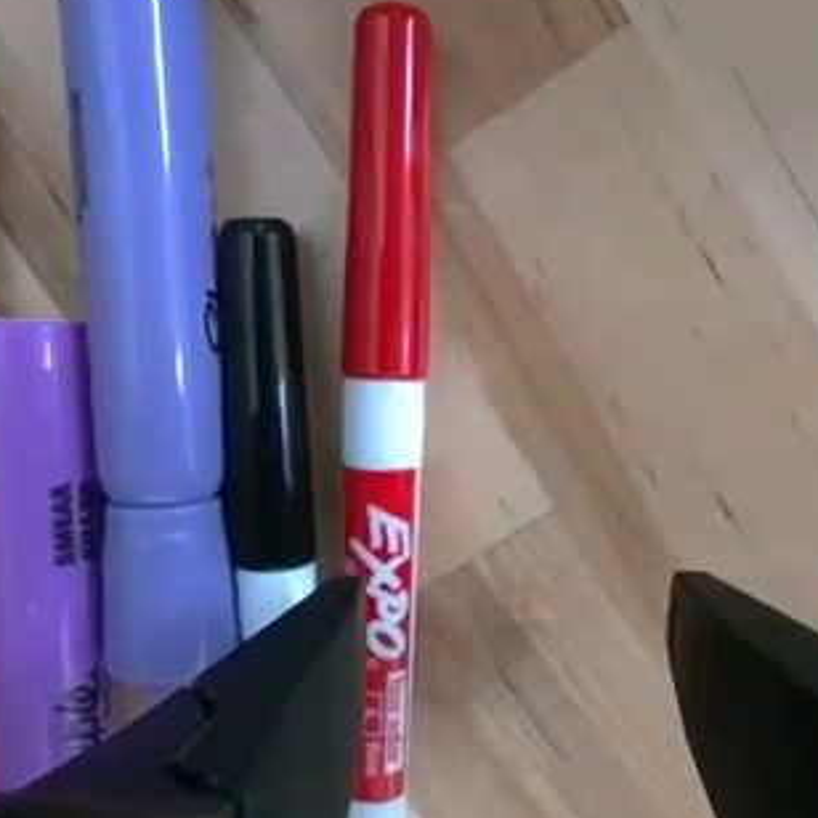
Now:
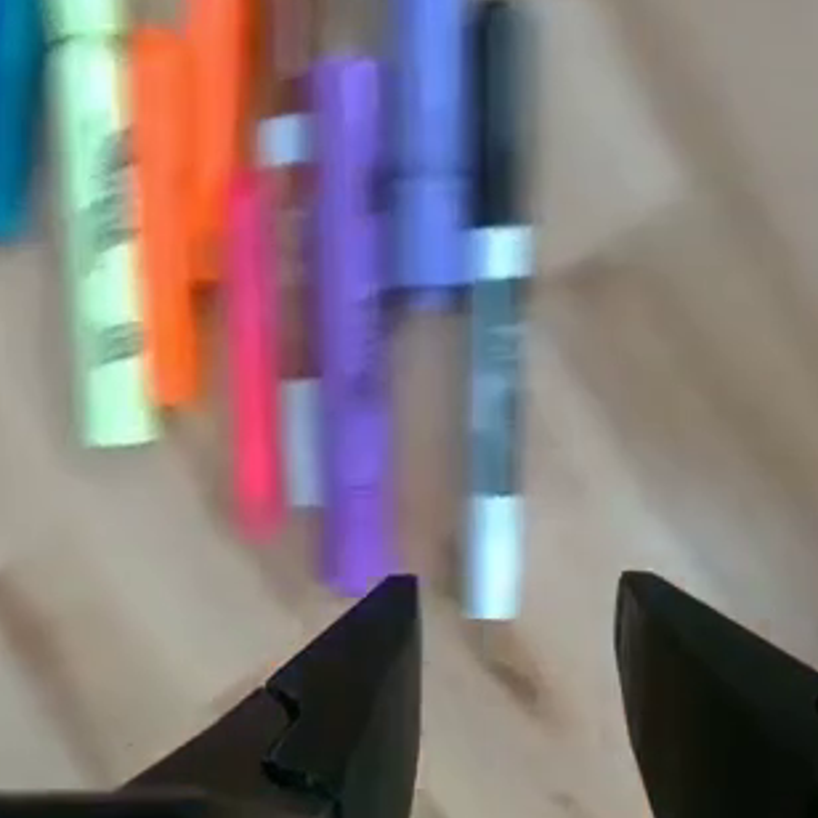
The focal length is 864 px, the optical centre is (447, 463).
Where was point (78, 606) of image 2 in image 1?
out of view
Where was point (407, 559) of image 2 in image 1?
out of view
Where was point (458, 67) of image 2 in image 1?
[197, 337]
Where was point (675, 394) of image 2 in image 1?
[552, 784]
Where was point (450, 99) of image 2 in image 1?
[186, 389]
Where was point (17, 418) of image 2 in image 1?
out of view
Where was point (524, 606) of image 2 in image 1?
out of view
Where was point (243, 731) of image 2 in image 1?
on the gripper
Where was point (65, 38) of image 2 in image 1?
out of view
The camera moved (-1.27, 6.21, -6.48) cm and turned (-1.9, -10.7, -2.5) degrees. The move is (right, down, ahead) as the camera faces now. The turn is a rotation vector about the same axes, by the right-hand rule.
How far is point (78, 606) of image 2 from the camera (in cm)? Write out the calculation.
Match in image 1: out of view, so can't triangulate
Estimated depth ≈ 24.2 cm
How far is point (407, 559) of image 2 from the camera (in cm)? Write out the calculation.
Match in image 1: out of view, so can't triangulate
Estimated depth ≈ 21.6 cm
